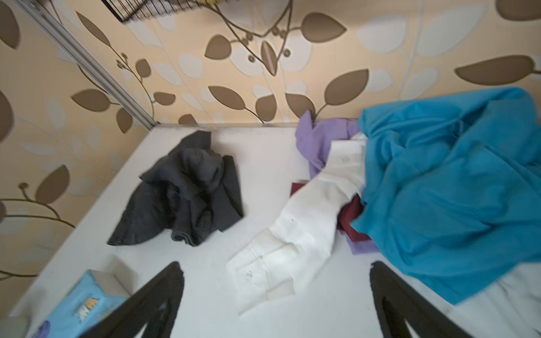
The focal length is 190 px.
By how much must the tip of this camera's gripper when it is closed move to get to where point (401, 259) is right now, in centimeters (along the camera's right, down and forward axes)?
(17.4, 7.1, 16.4)

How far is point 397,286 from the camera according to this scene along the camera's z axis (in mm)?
80

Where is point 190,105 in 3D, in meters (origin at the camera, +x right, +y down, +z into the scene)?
(-0.276, -0.181, 0.622)

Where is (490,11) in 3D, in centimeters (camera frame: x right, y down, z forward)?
(33.2, -22.1, 29.1)

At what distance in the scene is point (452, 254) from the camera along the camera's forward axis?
0.22 m

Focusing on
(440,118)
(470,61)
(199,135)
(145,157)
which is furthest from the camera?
(145,157)

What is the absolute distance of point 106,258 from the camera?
445mm

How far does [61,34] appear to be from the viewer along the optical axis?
0.56 m

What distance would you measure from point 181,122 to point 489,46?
811mm

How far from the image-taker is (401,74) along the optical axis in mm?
388

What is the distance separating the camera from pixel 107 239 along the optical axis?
1.557ft

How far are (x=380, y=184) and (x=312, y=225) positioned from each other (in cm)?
12.4

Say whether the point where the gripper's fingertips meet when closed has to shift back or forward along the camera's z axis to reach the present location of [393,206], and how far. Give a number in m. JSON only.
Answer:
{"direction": "forward", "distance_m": 0.178}

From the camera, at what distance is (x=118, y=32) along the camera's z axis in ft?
1.64

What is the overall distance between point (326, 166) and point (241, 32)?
320mm

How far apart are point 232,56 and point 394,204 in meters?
0.44

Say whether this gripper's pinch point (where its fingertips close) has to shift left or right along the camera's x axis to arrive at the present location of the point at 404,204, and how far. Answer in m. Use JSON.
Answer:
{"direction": "right", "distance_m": 0.181}

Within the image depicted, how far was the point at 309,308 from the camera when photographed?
29.7cm

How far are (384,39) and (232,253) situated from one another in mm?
480

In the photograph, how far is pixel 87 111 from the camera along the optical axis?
64.2cm

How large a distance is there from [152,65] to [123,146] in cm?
37.1

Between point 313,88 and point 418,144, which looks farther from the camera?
point 313,88

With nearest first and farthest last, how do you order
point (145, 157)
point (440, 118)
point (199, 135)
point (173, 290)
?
point (173, 290)
point (440, 118)
point (199, 135)
point (145, 157)

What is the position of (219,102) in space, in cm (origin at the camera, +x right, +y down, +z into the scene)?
(-16.6, -17.5, 57.6)

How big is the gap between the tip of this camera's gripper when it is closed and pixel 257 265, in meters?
0.29

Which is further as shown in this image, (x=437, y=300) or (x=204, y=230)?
(x=204, y=230)

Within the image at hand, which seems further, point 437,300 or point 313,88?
point 313,88
